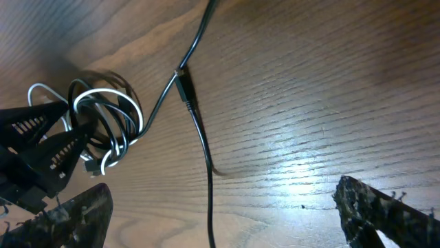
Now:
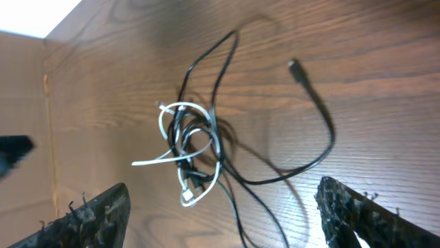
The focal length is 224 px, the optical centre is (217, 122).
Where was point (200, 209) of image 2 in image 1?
hidden
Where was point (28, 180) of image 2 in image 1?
out of view
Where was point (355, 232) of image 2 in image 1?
on the gripper
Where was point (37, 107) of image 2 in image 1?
out of view
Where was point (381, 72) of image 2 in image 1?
[127, 37]
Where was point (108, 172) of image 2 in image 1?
hidden
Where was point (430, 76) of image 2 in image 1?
[154, 32]
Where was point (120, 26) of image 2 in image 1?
out of view
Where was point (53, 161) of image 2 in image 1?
out of view
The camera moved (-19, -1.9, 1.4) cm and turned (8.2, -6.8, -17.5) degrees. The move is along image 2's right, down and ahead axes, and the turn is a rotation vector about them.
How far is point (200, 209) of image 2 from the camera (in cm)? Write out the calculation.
Match in image 1: hidden, so can't triangulate
Depth by eye ≈ 37.0 cm
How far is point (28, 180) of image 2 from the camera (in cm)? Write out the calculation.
Match in image 1: out of view, so can't triangulate
Depth by eye ≈ 78.9 cm
